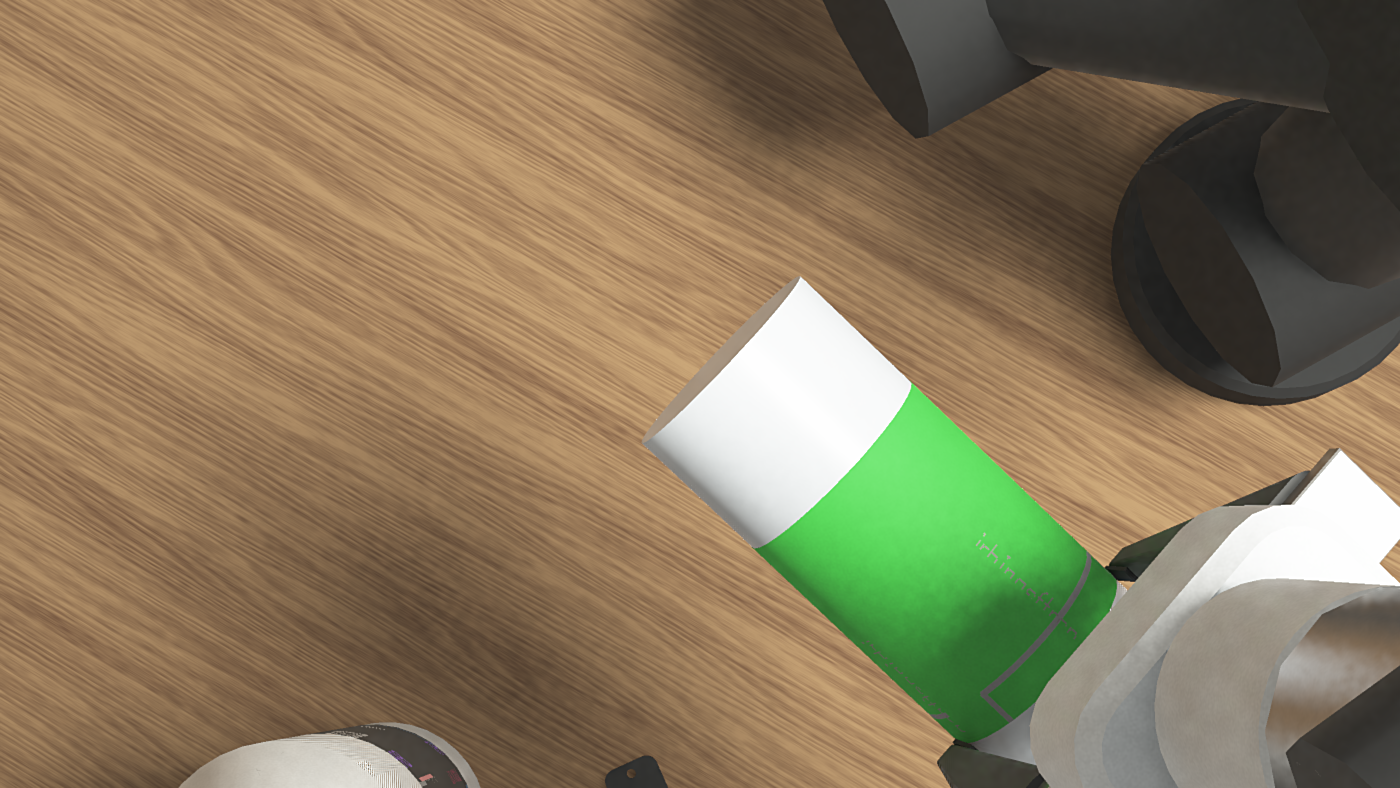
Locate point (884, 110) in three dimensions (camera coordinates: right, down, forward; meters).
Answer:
(0.083, -0.128, 0.962)

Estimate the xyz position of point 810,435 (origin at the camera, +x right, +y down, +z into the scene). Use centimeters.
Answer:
(2.7, 1.0, 52.7)

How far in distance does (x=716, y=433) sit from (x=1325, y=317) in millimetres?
367

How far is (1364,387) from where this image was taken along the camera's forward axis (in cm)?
94.5

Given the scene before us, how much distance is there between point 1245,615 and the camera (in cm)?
39.2

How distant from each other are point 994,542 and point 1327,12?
200 mm

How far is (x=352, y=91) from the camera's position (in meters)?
0.964

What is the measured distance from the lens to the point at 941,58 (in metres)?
0.753

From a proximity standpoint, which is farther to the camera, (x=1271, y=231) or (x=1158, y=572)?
(x=1271, y=231)

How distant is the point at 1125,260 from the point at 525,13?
0.957 feet

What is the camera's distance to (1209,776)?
0.390 m

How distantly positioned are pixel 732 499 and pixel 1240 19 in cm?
24.1

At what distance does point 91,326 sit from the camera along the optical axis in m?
0.951

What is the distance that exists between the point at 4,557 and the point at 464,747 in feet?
0.723

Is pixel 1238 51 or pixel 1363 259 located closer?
pixel 1238 51

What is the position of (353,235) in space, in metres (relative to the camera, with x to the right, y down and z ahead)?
(-0.156, -0.071, 0.956)

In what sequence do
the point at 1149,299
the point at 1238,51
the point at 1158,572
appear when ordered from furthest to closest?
the point at 1149,299, the point at 1238,51, the point at 1158,572

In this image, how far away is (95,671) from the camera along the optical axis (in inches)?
36.69

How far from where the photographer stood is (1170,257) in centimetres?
87.8

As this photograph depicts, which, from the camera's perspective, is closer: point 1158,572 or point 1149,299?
point 1158,572

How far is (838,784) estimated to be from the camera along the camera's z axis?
36.38 inches

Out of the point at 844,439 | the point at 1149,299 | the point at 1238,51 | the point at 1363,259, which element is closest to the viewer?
the point at 844,439

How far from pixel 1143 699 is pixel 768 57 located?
1.946 feet
